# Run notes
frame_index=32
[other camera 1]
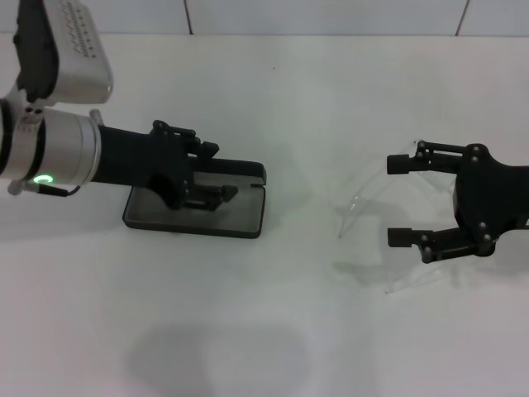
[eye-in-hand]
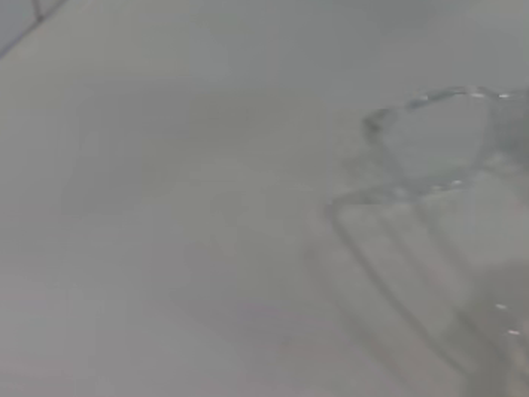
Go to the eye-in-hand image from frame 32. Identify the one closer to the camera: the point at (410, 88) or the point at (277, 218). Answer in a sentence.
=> Depth-wise, of the point at (410, 88) and the point at (277, 218), the nearer is the point at (277, 218).
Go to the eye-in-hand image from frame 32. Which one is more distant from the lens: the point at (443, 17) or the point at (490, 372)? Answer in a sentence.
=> Looking at the point at (443, 17) and the point at (490, 372), the one further back is the point at (443, 17).
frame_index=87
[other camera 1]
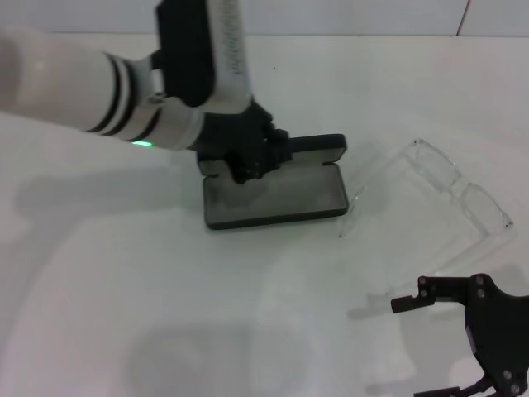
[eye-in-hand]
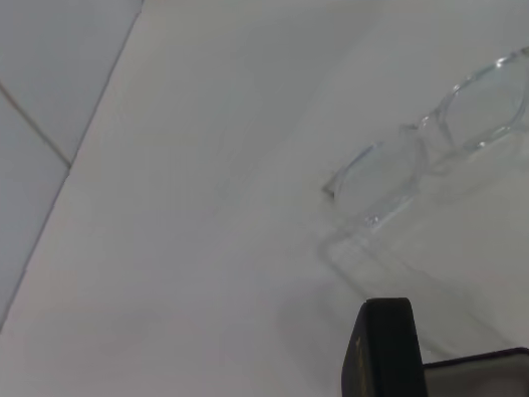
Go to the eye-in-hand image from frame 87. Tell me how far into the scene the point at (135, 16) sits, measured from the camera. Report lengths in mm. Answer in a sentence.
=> The point at (135, 16) is at a depth of 616mm.
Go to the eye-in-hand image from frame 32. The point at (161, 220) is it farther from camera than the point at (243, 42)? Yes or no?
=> no
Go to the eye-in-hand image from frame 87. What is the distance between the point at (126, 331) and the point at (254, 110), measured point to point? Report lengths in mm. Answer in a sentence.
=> The point at (254, 110) lies at a distance from the point at (126, 331) of about 193mm.
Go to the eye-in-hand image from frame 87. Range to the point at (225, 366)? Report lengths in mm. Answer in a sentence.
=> The point at (225, 366) sits 342mm from the camera.
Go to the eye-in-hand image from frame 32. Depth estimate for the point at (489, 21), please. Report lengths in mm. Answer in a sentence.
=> In camera coordinates, the point at (489, 21) has a depth of 550mm.
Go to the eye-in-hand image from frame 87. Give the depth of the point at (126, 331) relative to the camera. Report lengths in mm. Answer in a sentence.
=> Seen from the camera, the point at (126, 331) lies at a depth of 382mm.
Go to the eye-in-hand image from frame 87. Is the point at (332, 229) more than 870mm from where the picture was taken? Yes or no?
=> no
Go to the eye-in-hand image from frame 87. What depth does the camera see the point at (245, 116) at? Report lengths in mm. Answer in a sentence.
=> The camera's distance to the point at (245, 116) comes out to 472mm.
